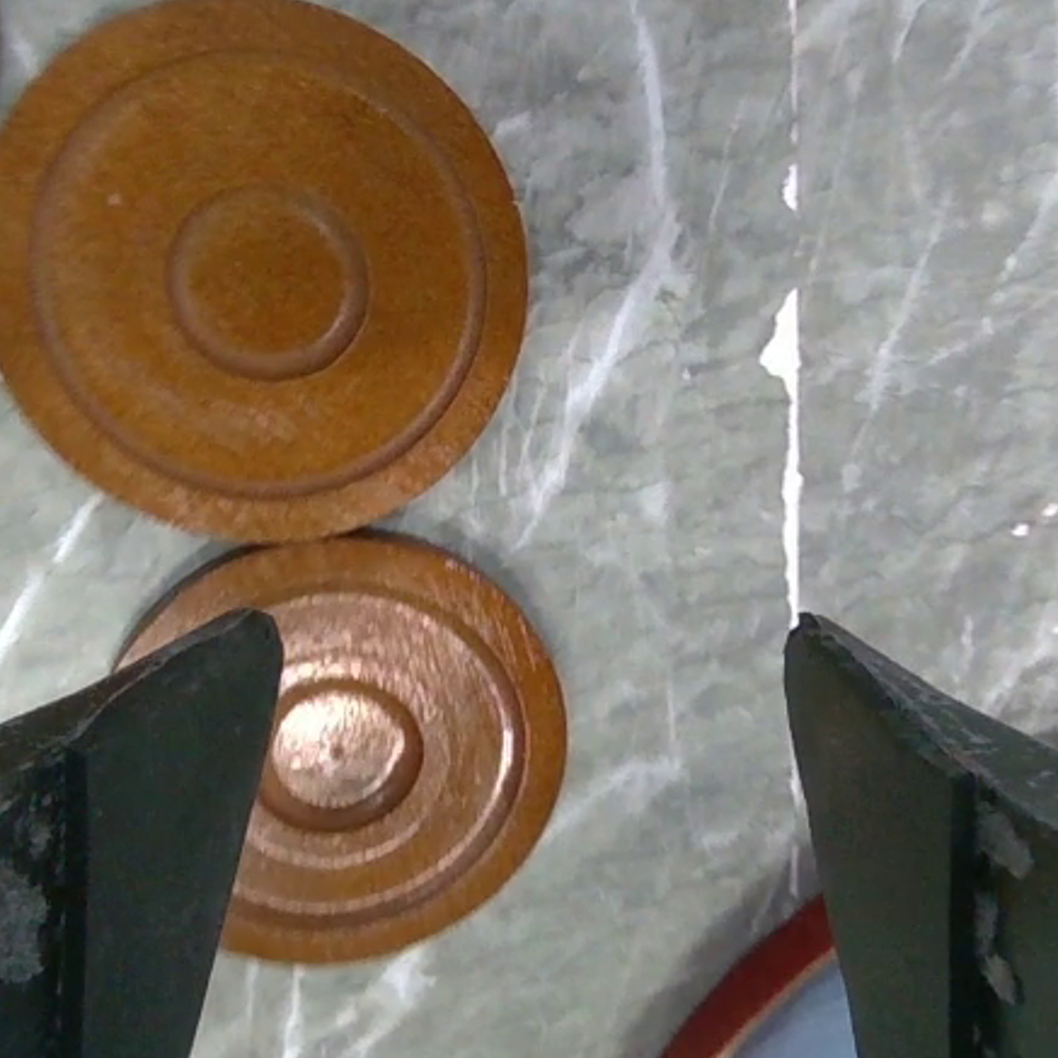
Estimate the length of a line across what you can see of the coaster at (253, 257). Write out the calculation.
Real size: about 10.8 cm
Opposite edges: (131, 504), (368, 30)
Size in the image = sqrt((368 - 131)^2 + (504 - 30)^2) = 530 px
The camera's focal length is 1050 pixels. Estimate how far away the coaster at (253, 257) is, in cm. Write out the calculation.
Distance from the camera = focal length * real size / size in the image = 1050 * 10.8 / 530 = 21.4 cm
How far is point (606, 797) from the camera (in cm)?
27.7
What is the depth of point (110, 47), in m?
0.20
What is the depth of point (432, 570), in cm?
23.9
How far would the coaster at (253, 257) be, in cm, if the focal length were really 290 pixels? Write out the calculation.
Distance from the camera = focal length * real size / size in the image = 290 * 10.8 / 530 = 5.9 cm
